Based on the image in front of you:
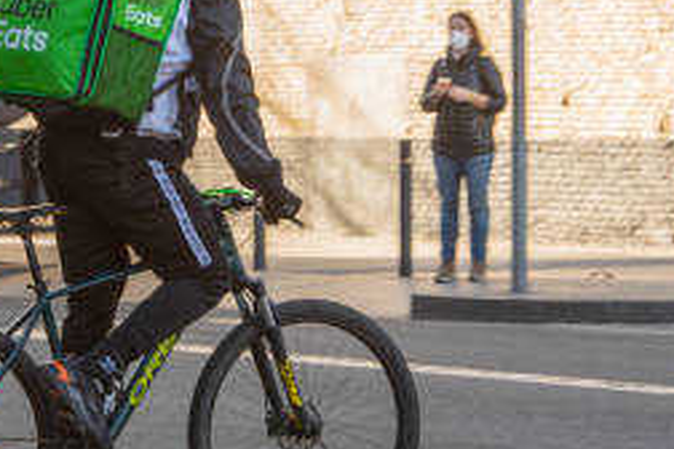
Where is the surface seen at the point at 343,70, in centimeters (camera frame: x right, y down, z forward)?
(6, -146, 2849)

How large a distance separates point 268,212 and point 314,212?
2064cm

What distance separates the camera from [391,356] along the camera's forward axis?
844 cm

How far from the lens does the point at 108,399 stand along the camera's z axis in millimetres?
8139

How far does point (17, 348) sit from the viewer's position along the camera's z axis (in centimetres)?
796

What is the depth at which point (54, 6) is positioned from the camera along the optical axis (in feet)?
25.4

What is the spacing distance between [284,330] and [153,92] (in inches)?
32.5

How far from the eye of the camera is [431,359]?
15171mm

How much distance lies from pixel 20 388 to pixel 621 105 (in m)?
17.7

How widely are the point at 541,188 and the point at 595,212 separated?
0.72m

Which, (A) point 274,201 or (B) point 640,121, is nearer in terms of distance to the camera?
(A) point 274,201

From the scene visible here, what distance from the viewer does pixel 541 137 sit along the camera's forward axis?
26088 millimetres

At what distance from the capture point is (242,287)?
831 cm

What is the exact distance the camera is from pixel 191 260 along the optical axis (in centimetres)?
815

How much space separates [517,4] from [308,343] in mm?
11114

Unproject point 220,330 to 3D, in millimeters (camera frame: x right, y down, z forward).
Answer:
(-640, 581, 16470)

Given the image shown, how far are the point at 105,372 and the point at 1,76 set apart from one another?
88 cm

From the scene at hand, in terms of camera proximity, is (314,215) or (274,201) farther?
(314,215)

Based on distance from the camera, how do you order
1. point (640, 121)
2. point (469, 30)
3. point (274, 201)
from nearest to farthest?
point (274, 201)
point (469, 30)
point (640, 121)

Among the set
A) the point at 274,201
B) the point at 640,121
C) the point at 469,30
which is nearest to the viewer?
the point at 274,201

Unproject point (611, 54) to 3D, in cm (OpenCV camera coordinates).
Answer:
(232, -144, 2544)

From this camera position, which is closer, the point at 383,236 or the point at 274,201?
the point at 274,201

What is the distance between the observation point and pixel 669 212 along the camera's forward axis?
24.9 m
